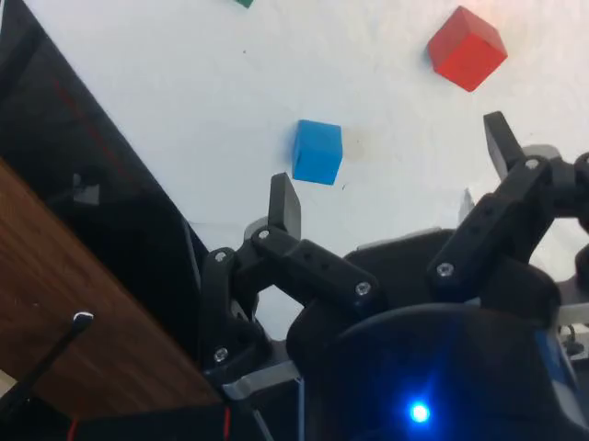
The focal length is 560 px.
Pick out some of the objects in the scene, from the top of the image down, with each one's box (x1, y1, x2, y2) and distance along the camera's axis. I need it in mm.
red cube: [428, 6, 507, 92]; 509 mm
blue cube: [293, 120, 342, 185]; 610 mm

